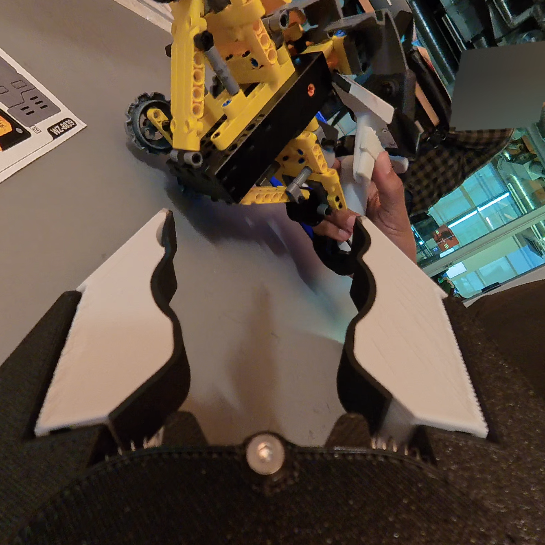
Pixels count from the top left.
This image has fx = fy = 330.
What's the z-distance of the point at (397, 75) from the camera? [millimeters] 304 millimeters
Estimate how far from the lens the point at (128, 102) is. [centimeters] 25.2 centimeters
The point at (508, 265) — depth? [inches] 172.3 inches
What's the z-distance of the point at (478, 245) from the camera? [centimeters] 406.7 centimeters
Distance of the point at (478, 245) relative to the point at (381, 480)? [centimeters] 476.5 centimeters
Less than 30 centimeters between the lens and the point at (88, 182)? yes
